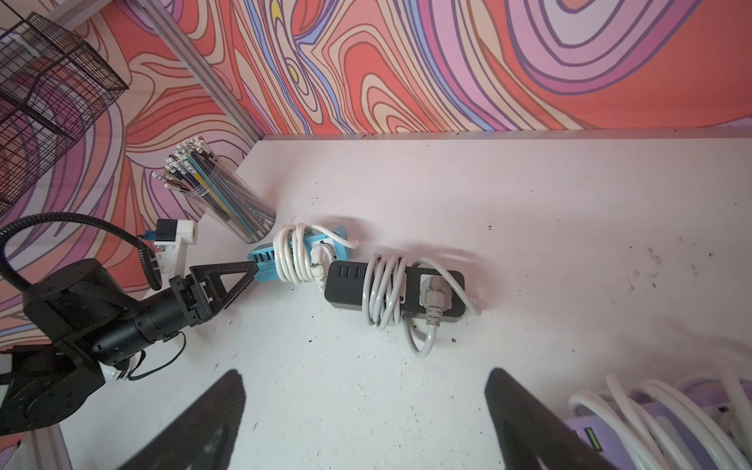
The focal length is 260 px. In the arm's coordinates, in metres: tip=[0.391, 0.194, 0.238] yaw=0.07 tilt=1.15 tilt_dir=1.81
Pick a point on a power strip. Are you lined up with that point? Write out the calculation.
Power strip: at (346, 276)
Going straight down, the gripper lands at: (446, 428)
Gap right in the picture ≈ -0.084 m
Gap up in the picture ≈ 0.139 m
Picture right, in the arm's axes = (cos(yaw), sin(yaw)) = (cos(0.07), sin(0.07)) = (0.998, 0.070)
Picture up, in the arm's axes = (-sin(yaw), cos(yaw)) = (-0.070, 0.998)
Move = gap right * picture right + gap up * picture up = -0.084 * (0.998, 0.070) + 0.139 * (-0.070, 0.998) = (-0.094, 0.133) m
New position = tip + move = (0.391, 0.194) + (-0.094, 0.133) = (0.297, 0.327) m
Distance to move = sqrt((-0.094)^2 + 0.133^2) = 0.163 m
Lined up (within 0.02 m)? 0.163 >= 0.02, so no
